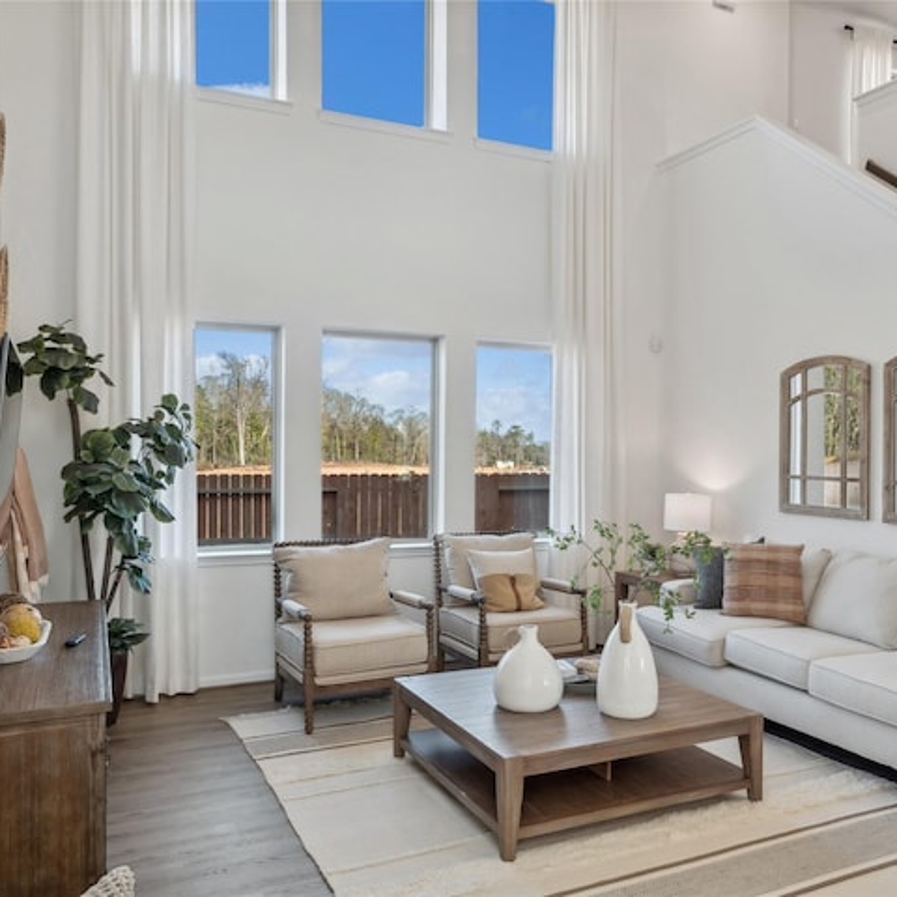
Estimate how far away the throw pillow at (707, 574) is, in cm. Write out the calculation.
Opposite edges: (710, 546), (708, 610)
Actual size ≈ 38.4 cm
Apparent size = sqrt((710 - 708)^2 + (610 - 546)^2) = 64 px
Focal length ≈ 870 px
Distance from the camera = focal length * actual size / apparent size = 870 * 38.4 / 64 = 522.0 cm
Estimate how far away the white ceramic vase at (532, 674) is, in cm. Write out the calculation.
Opposite edges: (528, 624), (528, 713)
Actual size ≈ 36.5 cm
Apparent size = 713 - 624 = 89 px
Distance from the camera = focal length * actual size / apparent size = 870 * 36.5 / 89 = 356.8 cm
